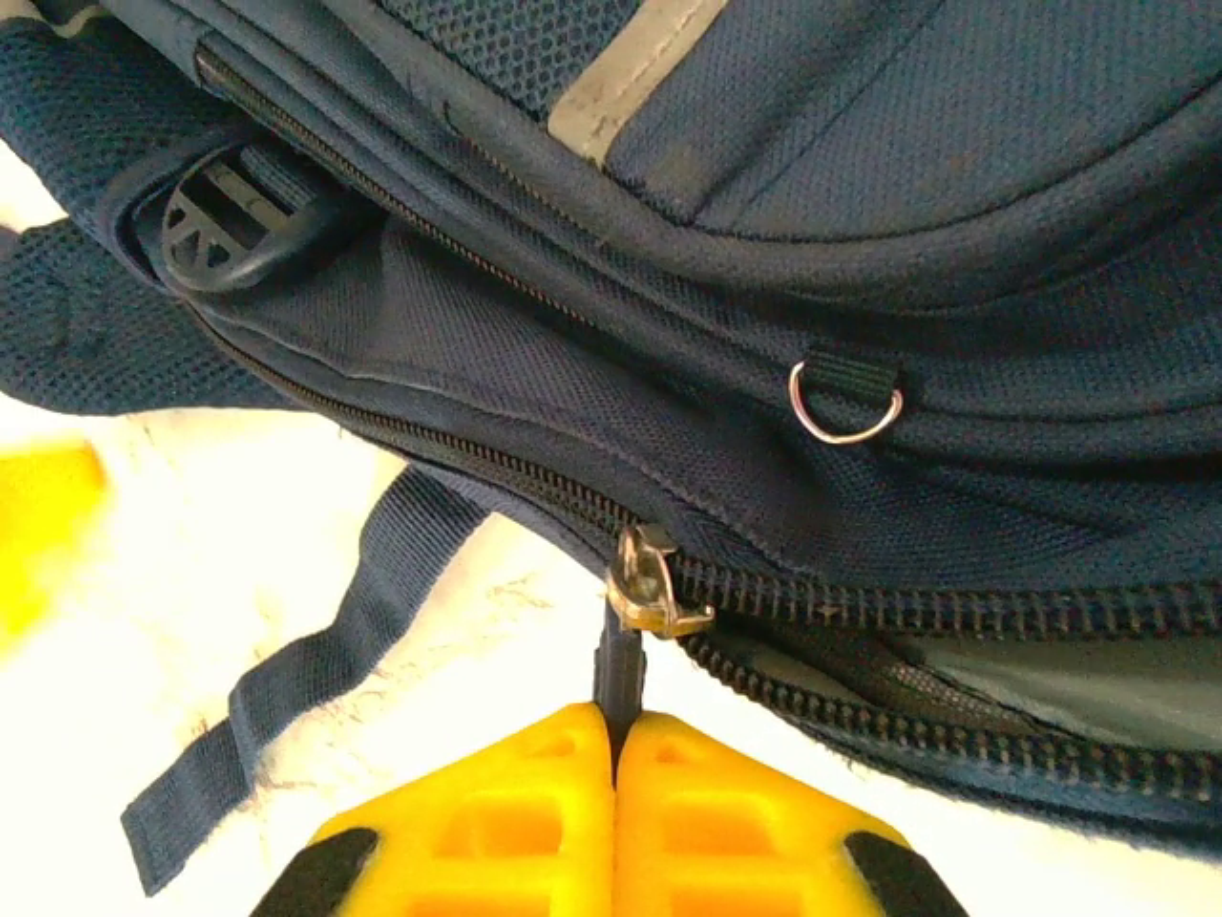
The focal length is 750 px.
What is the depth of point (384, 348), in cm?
12.3
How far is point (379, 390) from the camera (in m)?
0.12
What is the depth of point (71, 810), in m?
0.23
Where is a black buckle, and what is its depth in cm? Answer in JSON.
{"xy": [252, 214], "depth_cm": 13.7}
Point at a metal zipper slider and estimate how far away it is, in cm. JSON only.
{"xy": [638, 577], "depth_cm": 9.4}
